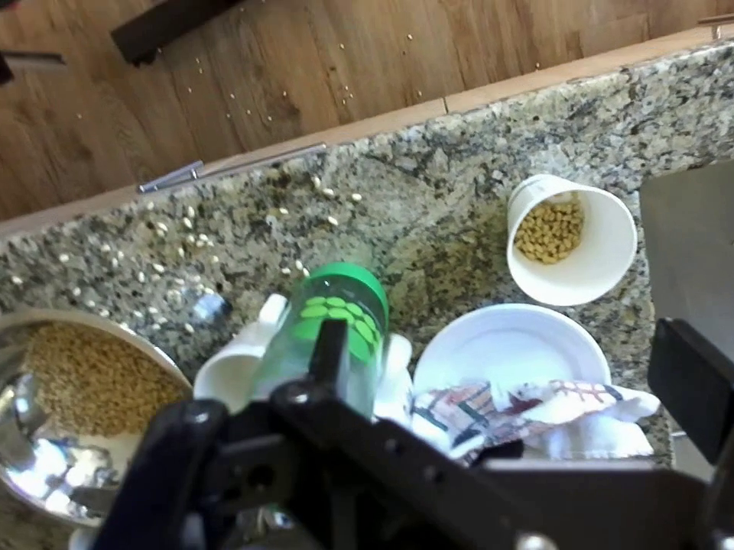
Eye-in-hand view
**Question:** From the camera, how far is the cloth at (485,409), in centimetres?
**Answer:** ~52.3 centimetres

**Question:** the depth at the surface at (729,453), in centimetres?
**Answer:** ~8.7 centimetres

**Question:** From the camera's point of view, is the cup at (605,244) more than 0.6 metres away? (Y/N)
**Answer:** N

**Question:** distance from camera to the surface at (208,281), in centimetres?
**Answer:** ~53.7 centimetres

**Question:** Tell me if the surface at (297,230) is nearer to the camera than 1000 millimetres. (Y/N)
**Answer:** Y

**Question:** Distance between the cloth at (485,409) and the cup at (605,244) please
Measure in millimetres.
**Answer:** ~187 millimetres

